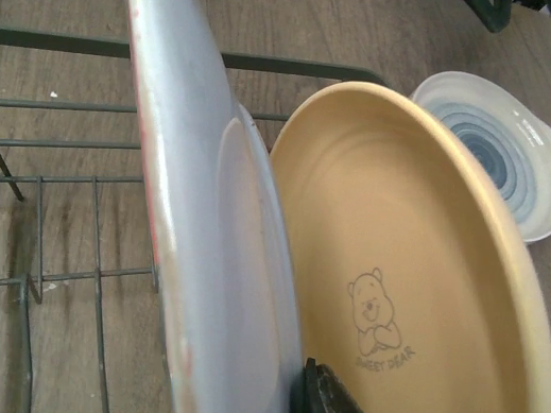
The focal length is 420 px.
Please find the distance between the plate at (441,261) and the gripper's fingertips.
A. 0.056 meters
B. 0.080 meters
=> B. 0.080 meters
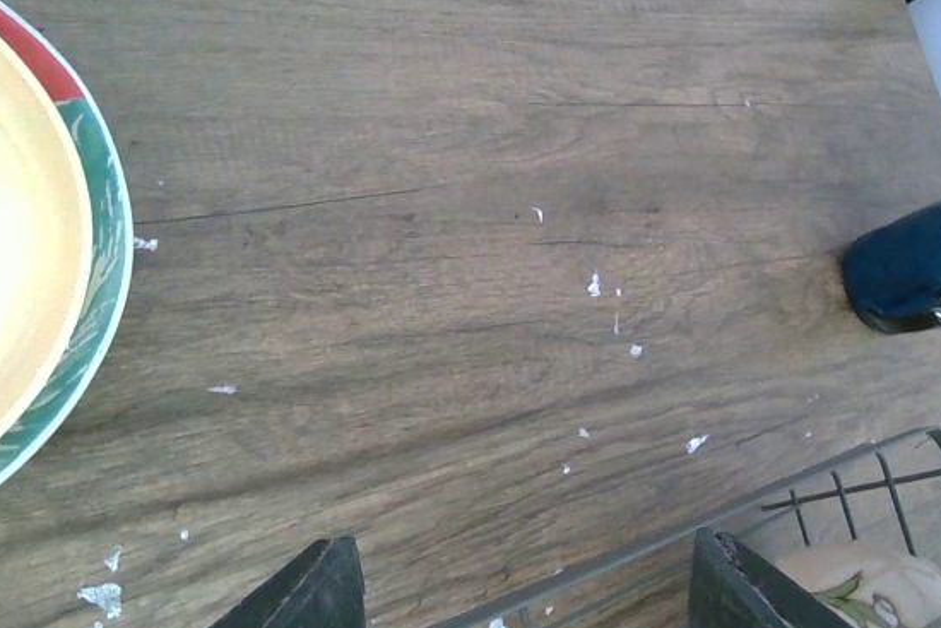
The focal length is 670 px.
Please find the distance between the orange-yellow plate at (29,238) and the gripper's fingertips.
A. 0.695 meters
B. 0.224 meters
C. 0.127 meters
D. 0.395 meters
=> B. 0.224 meters
